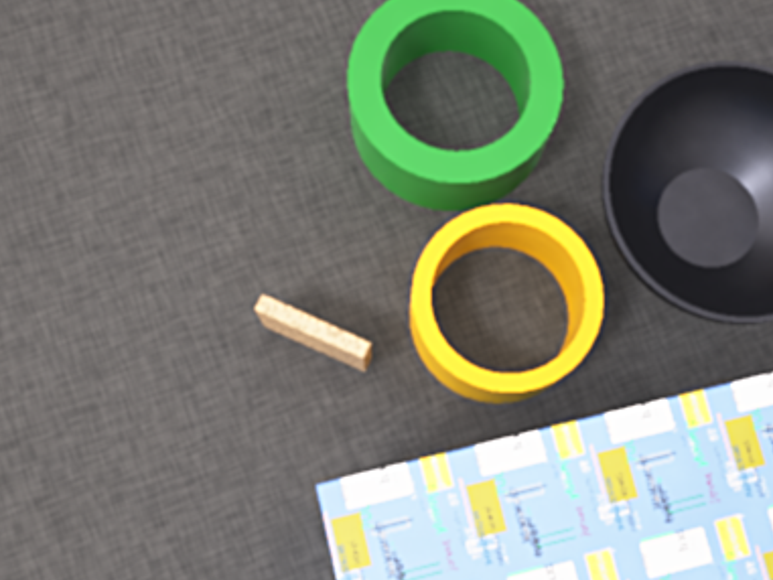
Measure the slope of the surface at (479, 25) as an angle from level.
about 89 deg
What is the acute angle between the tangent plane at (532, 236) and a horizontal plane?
about 89 deg
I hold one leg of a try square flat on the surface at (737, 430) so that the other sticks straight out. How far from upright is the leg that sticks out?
about 0 deg
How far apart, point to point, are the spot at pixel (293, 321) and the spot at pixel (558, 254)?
about 0.137 m
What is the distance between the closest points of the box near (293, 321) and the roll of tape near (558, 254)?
about 0.024 m
